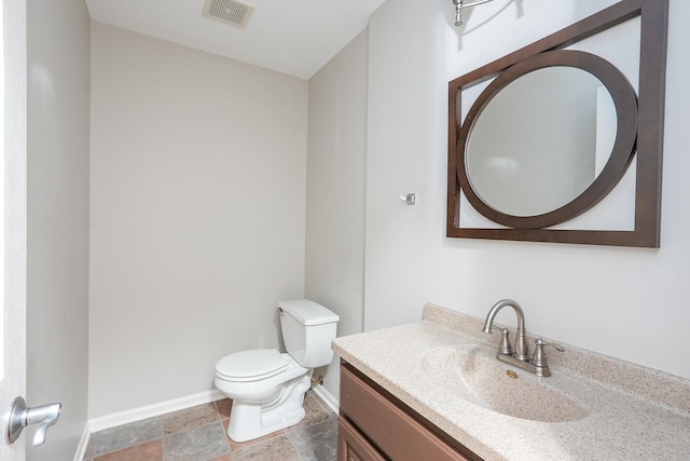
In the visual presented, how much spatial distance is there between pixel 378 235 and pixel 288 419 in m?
1.31

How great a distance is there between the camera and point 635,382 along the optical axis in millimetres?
815

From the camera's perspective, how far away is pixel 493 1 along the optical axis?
1152 mm

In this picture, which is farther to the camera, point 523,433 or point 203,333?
point 203,333

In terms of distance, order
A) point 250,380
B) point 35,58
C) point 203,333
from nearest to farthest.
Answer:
point 35,58, point 250,380, point 203,333

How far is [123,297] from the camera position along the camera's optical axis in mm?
1981

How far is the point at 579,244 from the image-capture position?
3.05 ft

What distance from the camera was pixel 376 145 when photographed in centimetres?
174

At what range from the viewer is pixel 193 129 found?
2168mm

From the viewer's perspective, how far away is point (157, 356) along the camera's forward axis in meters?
2.09

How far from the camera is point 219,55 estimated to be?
2238mm

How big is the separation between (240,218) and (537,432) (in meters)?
2.11

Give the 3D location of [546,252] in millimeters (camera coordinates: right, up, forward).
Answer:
(647, -69, 1021)

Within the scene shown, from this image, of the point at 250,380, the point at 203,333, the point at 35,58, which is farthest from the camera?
the point at 203,333

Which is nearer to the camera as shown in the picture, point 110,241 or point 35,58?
point 35,58

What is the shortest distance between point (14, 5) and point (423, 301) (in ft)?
4.83

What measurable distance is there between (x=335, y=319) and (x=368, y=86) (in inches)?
55.8

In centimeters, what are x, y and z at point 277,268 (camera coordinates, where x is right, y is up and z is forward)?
(-53, -30, 250)

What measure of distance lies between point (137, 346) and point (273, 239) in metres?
1.12

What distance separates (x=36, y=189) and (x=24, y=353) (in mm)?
721

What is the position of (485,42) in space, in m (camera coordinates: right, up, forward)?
(0.53, 0.71, 1.19)

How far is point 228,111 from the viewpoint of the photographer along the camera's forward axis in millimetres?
2275

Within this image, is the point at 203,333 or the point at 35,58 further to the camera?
the point at 203,333
